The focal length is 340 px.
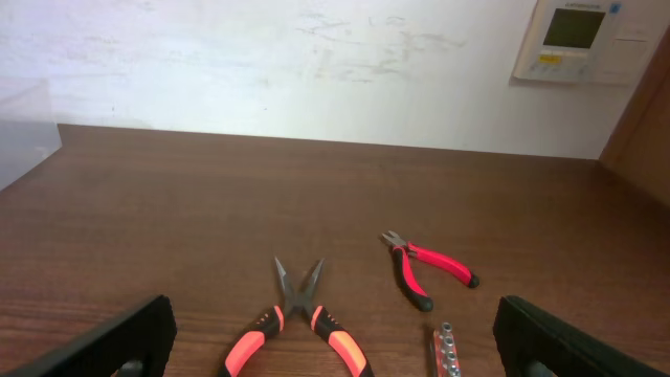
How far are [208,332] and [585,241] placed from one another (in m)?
0.455

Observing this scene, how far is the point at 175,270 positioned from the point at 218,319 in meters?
0.077

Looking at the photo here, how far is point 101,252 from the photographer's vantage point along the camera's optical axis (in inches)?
13.41

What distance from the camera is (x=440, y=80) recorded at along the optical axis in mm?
582

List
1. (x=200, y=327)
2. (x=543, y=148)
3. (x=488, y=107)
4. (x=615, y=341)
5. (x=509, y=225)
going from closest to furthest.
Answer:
(x=200, y=327), (x=615, y=341), (x=509, y=225), (x=488, y=107), (x=543, y=148)

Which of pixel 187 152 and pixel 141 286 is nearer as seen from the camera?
pixel 141 286

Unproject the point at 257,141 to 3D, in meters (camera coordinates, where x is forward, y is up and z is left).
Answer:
(0.603, 0.081, 0.133)

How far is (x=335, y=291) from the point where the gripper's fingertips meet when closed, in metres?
0.239

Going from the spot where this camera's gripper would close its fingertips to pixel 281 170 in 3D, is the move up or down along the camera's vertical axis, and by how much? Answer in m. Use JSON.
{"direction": "up", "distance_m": 0.061}

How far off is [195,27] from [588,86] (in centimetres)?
67.5

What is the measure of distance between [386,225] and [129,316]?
1.196 ft

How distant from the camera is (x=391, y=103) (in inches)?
23.66

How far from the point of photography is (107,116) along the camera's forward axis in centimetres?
59.8

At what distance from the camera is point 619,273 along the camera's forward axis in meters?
0.382

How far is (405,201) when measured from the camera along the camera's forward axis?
47.5cm

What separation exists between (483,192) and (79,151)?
623mm

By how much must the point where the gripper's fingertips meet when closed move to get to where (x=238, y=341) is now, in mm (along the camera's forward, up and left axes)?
(176, -89, 75)

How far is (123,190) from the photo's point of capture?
43.9 centimetres

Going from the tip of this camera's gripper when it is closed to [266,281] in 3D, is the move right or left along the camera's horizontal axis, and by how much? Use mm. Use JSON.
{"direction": "left", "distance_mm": 63}

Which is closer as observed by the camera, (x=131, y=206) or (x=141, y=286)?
(x=141, y=286)

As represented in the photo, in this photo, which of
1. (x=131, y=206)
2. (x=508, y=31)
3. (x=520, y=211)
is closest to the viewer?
(x=131, y=206)

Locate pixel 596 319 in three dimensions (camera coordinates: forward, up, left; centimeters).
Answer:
(32.1, -12.6, -25.2)

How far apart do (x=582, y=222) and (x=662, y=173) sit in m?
0.223

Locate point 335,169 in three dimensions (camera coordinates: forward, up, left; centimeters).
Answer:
(53.8, 2.9, -0.6)

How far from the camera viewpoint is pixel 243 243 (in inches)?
14.60

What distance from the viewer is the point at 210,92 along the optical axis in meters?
0.582

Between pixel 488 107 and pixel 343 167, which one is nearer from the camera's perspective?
pixel 343 167
